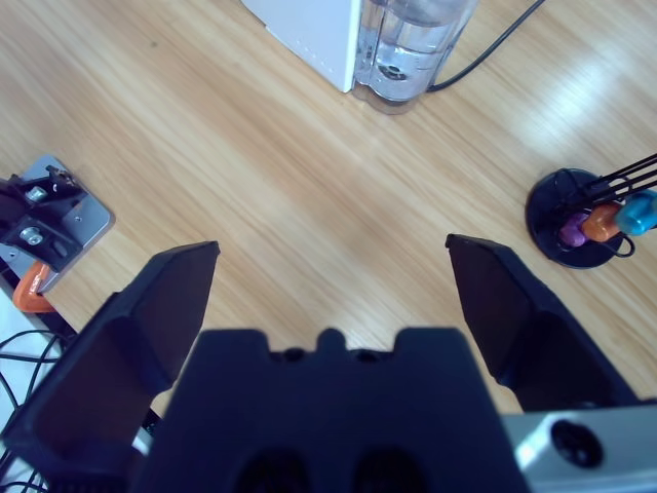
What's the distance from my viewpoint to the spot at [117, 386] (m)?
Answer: Estimated at 0.07 m.
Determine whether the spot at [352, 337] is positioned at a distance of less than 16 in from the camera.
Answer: yes
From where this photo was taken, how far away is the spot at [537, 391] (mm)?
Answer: It's about 79 mm away.
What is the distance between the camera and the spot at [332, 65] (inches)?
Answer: It's about 12 in away.
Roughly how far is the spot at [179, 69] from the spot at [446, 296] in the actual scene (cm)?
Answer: Just about 39 cm.
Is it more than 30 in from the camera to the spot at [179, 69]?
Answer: no
